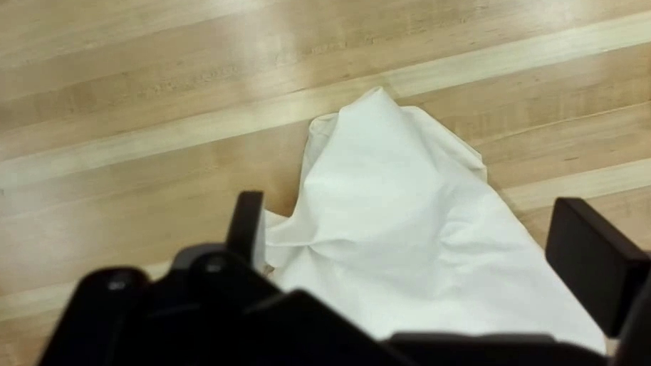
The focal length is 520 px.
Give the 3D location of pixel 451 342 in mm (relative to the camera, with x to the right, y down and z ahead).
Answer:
(23, 29, 96)

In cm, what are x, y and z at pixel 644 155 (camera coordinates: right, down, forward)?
(29.4, -2.6, 48.9)

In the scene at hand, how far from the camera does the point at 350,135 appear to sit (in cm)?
41.8

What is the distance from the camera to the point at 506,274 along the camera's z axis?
46.3 centimetres

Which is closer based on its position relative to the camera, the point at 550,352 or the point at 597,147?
the point at 550,352

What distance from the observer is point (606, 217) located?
0.508m

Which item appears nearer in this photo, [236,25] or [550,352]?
[550,352]

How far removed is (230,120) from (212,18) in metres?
0.091

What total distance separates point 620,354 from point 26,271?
0.557 m

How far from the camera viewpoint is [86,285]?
103mm

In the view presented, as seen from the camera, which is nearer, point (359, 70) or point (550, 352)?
point (550, 352)

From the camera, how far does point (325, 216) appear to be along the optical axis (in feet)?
1.400

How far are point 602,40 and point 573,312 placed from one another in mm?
237

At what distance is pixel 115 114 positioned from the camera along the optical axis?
0.468 m

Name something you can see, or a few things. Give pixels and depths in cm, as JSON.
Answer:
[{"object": "crumpled cream cloth", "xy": [399, 206], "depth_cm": 42.3}]

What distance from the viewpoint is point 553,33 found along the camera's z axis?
1.486 feet

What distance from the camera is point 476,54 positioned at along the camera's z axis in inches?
18.02

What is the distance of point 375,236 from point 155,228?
0.220 metres
